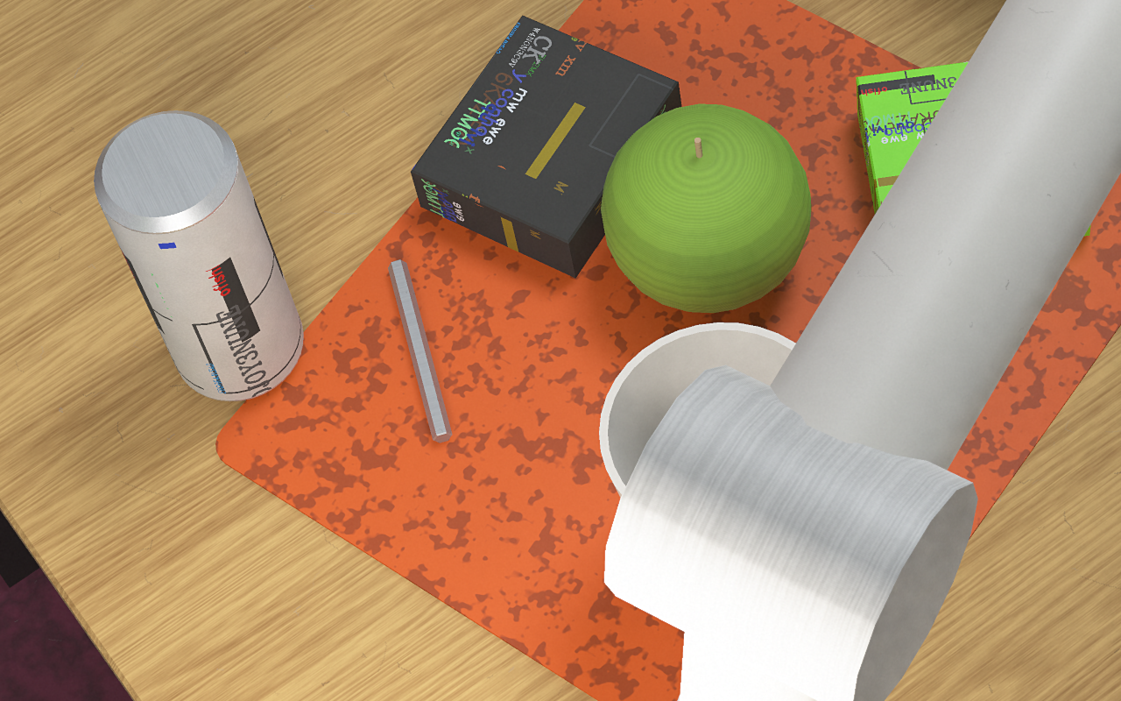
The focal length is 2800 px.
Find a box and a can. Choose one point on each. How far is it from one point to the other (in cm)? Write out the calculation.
Box: pixel (539, 144), depth ≈ 112.6 cm
Can: pixel (200, 253), depth ≈ 101.7 cm
Offset in the image plane ≈ 13.2 cm
Depth offset = 112.6 − 101.7 = 10.9 cm
Distance = √(offset in the image plane² + depth offset²) = √(13.2² + 10.9²) = 17.1 cm
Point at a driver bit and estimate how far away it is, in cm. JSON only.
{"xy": [419, 351], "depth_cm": 110.8}
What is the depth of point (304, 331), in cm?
112.7
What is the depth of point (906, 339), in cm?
61.6
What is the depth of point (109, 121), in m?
1.192
